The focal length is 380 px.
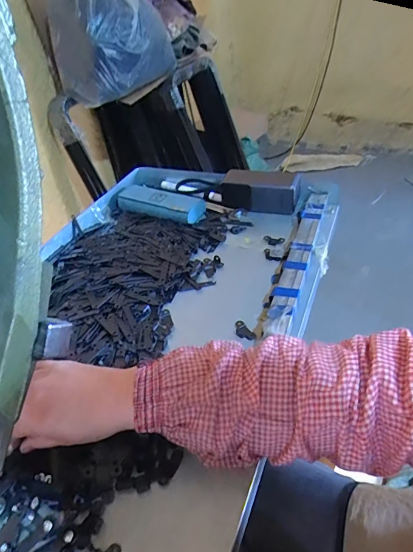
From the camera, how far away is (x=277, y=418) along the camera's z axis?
316 mm

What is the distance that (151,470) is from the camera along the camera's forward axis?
340 mm

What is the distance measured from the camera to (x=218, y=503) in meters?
0.32

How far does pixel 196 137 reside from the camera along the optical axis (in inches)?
58.90

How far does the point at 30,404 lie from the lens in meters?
0.31

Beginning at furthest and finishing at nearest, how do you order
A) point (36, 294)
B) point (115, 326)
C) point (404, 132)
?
point (404, 132) → point (115, 326) → point (36, 294)

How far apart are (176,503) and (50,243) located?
1.459ft

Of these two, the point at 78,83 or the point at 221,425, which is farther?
the point at 78,83

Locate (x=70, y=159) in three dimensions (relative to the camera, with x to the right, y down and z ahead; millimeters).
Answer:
(-524, -442, 1537)

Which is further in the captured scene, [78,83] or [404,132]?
[404,132]

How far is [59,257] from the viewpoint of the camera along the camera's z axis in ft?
1.96

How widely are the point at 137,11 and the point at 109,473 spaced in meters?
1.27

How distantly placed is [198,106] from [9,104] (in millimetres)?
1657

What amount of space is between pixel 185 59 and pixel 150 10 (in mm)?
240

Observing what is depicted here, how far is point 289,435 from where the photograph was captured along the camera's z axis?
1.045ft

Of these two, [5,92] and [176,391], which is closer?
[5,92]

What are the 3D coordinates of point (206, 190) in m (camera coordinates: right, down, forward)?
(0.000, -0.154, 0.725)

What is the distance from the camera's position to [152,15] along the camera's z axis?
1261 millimetres

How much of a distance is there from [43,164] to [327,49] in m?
1.28

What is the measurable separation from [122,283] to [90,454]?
0.776ft

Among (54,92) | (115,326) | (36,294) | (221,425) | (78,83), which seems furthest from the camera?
(54,92)

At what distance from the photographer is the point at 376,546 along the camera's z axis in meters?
0.41

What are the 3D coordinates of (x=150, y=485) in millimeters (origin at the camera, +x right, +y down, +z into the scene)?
(-51, 190, 332)
